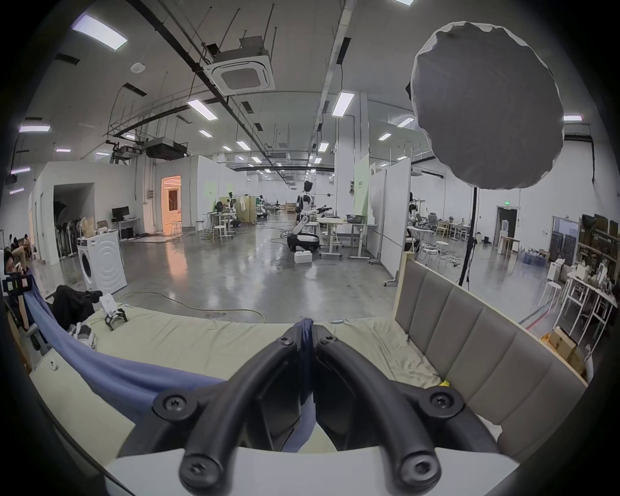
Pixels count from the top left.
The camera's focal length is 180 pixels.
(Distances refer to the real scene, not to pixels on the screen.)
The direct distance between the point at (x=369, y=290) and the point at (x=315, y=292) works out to 2.4 feet.
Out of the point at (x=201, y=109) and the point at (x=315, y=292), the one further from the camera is the point at (x=201, y=109).
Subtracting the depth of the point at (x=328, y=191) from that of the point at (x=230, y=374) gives -20.1 feet.
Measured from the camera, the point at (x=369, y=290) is 7.7 feet away.
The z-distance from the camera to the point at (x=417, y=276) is 2.5 feet.
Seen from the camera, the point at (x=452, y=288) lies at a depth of 1.8 feet.
